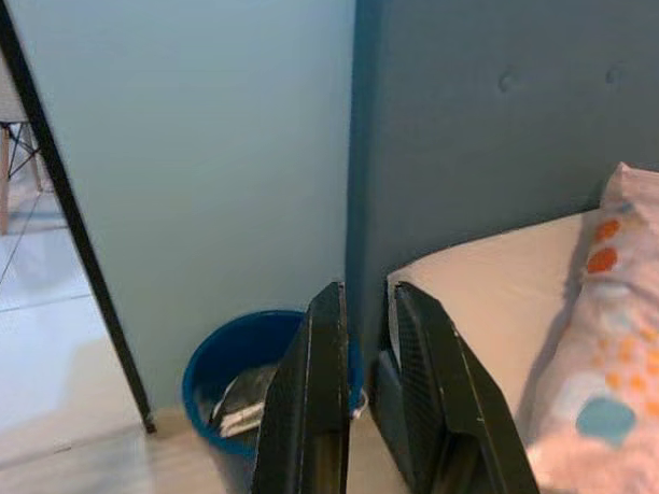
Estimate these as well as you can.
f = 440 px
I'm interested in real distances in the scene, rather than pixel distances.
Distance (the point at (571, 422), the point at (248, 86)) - 540 millimetres
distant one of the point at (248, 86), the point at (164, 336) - the point at (164, 336)
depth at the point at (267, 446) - 66 millimetres
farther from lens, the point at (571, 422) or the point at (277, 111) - the point at (277, 111)
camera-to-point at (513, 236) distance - 778 millimetres
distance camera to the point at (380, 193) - 670 millimetres
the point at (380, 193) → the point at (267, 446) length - 620 millimetres
